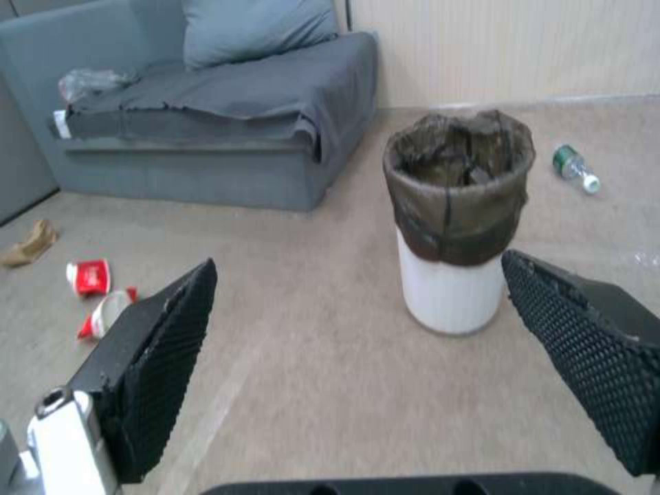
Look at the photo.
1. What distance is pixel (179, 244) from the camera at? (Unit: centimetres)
108.4 centimetres
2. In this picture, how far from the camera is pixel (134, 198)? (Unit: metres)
1.431 metres
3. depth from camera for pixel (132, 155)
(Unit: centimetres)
132.7 centimetres
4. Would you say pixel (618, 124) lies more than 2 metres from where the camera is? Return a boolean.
false
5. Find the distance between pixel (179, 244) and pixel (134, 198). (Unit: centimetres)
51.8 centimetres
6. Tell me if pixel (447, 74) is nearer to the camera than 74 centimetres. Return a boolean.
false
